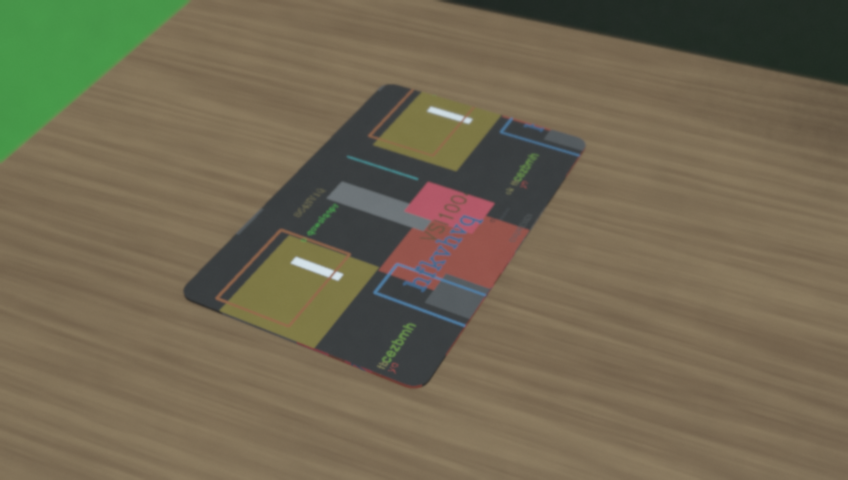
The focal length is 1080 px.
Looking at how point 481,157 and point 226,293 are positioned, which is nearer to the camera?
point 226,293

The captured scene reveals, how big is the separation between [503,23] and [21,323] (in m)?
0.151

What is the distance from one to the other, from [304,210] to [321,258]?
1.6 cm

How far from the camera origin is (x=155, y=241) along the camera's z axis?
8.88 inches

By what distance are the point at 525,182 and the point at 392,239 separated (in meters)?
0.035

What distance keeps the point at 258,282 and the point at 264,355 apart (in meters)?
0.019

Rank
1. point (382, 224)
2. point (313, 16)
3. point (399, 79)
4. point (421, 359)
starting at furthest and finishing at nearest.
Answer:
1. point (313, 16)
2. point (399, 79)
3. point (382, 224)
4. point (421, 359)

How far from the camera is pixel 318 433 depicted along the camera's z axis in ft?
0.617

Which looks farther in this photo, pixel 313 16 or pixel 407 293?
pixel 313 16

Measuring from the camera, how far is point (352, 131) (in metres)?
0.254

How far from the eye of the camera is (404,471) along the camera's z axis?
7.17 inches

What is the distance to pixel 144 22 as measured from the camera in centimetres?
165.1

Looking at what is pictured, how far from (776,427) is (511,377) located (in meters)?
0.047

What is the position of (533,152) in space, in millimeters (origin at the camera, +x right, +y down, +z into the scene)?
(25, -20, 249)

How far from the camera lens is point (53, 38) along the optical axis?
161.3cm

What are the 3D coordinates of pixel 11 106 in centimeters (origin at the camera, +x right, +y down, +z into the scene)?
(-56.3, -18.2, 147.9)

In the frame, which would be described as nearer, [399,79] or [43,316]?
[43,316]

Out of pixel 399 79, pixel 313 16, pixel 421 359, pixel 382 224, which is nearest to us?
pixel 421 359

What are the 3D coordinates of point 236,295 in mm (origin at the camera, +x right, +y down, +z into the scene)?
(-37, 11, 212)

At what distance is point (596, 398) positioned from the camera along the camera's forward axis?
195 mm

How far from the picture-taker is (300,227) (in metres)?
0.228

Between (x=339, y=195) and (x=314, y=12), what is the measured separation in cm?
8.2

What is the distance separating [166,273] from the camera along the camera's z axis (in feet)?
0.716
